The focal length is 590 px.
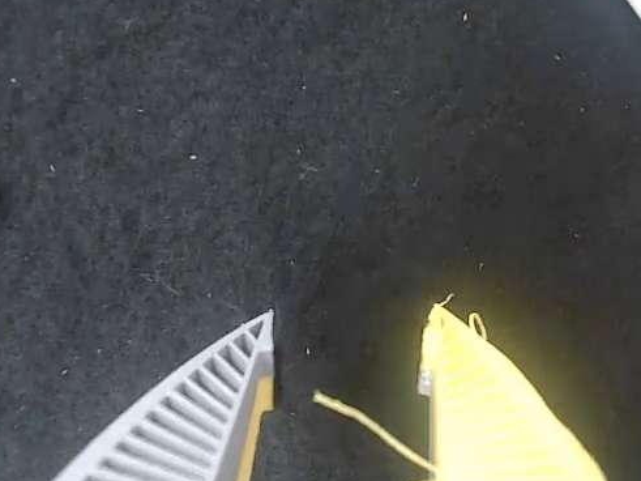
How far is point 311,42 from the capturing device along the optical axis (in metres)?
0.159

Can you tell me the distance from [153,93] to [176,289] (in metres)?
0.051

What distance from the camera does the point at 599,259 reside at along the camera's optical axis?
0.157 m

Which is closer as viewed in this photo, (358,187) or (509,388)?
(509,388)

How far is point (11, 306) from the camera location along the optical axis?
0.150 meters

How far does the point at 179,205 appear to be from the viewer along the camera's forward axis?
0.509 feet

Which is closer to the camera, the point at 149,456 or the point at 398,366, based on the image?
the point at 149,456

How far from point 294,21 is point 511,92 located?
0.061m

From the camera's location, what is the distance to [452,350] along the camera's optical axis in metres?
0.117

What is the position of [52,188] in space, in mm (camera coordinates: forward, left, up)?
(154, 68, 13)

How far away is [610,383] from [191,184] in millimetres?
122

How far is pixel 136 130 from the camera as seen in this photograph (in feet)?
0.512

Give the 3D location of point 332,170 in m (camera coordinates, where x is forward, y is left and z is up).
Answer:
(0.157, -0.003, 0.018)

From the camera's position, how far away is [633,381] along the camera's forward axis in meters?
0.155

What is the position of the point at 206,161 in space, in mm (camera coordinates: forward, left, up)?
(156, 29, 21)

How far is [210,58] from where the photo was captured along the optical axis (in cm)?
15.8

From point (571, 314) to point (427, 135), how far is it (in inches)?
2.41

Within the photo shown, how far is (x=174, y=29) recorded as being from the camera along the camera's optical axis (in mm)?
158

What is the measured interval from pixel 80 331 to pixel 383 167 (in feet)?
0.288

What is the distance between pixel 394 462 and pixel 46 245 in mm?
104

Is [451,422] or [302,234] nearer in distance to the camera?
[451,422]
